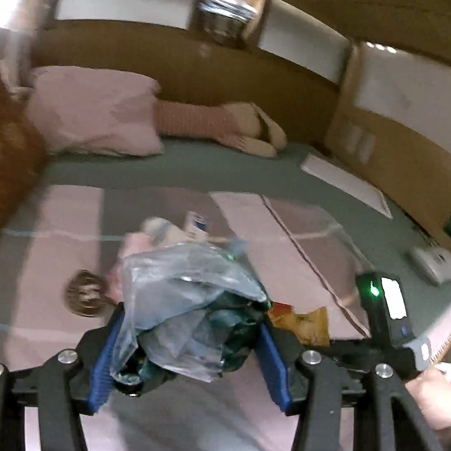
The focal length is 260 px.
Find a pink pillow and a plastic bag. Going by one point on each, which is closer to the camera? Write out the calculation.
Pink pillow: pixel (94, 110), depth ≈ 72.4 cm
Plastic bag: pixel (190, 298), depth ≈ 9.4 cm
Depths: 9.4 < 72.4
Closer to the camera: plastic bag
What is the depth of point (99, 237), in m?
0.453
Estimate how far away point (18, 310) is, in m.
0.297
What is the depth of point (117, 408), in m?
0.237
